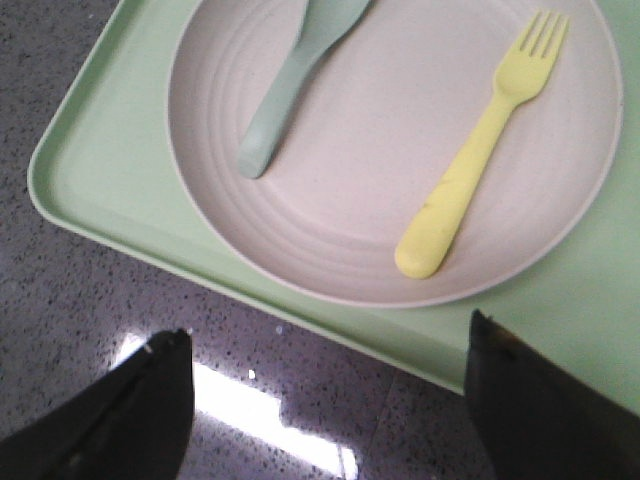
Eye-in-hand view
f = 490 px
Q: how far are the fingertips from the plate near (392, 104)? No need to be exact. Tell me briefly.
Something like 0.19 m.
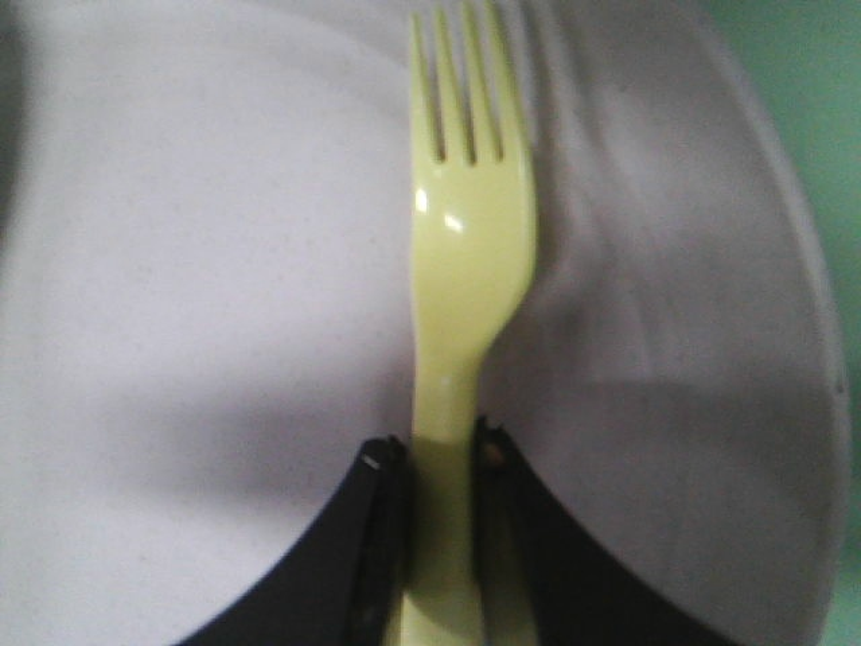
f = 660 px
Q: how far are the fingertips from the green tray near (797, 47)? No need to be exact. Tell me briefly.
Something like 0.10 m.
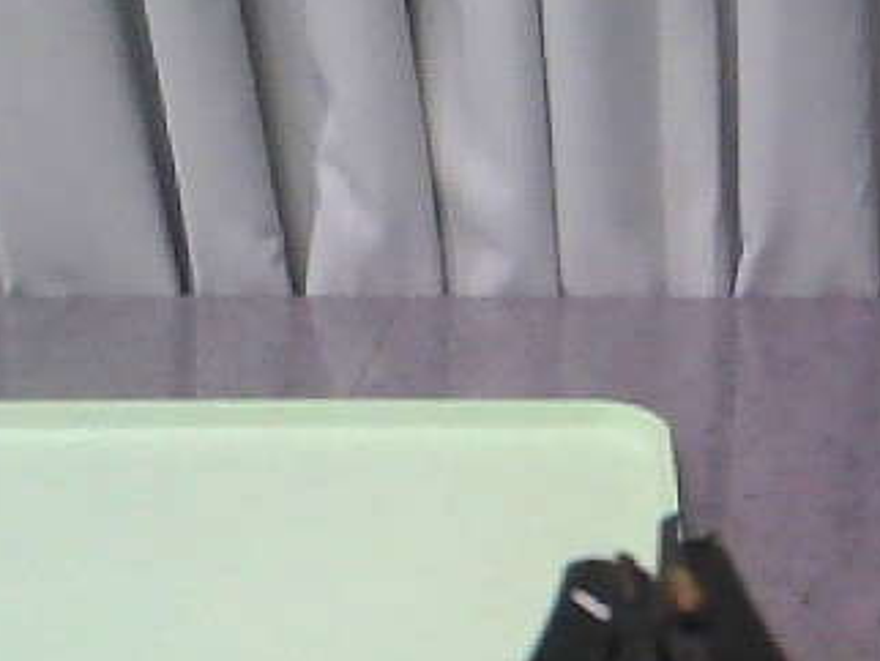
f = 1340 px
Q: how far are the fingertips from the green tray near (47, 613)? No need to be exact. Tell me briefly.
Something like 0.36 m.
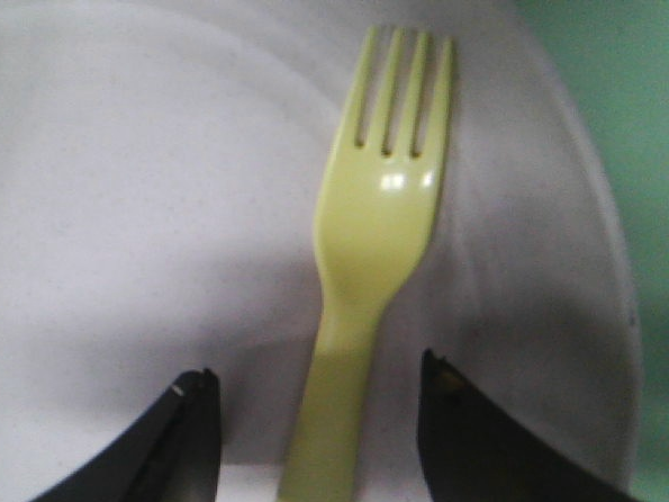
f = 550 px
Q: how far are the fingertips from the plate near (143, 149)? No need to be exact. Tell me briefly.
Something like 0.07 m.
